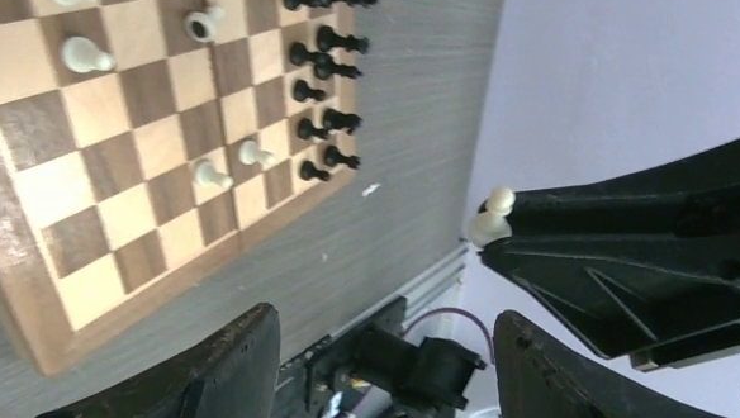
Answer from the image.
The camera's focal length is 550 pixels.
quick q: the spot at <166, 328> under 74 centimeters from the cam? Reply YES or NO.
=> YES
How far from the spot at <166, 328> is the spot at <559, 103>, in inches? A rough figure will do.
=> My estimate is 23 inches.
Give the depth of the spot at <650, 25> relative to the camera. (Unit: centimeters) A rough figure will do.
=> Close to 66 centimeters.
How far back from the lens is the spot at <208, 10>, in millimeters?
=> It's about 309 millimeters away.
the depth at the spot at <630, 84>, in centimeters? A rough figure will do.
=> Looks like 69 centimeters.
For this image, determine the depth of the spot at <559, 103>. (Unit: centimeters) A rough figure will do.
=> It's 74 centimeters away.
